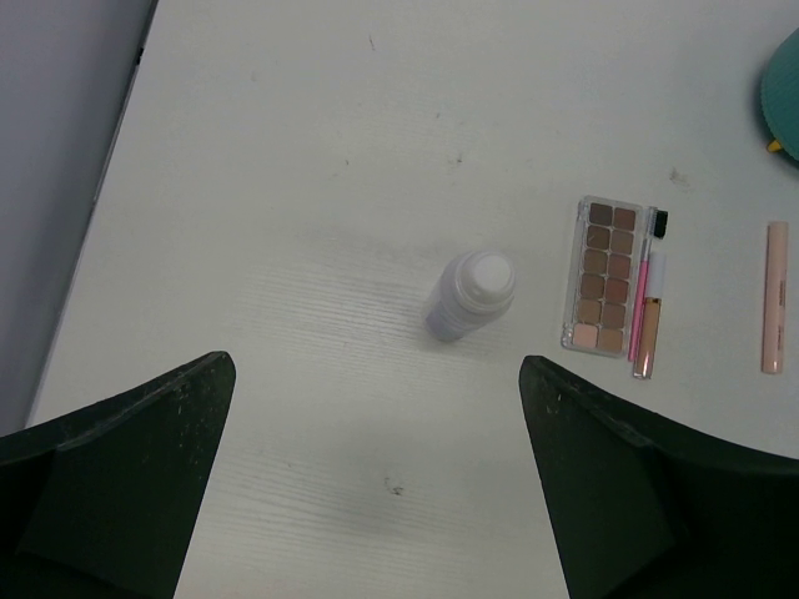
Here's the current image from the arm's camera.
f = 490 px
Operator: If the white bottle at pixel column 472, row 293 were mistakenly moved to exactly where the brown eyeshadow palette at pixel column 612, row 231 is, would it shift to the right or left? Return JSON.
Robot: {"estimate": "right"}
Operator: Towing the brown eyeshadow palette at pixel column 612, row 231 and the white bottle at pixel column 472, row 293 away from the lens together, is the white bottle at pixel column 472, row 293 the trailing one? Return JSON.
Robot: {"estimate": "yes"}
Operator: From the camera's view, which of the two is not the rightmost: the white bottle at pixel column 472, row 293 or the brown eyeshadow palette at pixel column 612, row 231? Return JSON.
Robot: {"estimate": "the white bottle"}
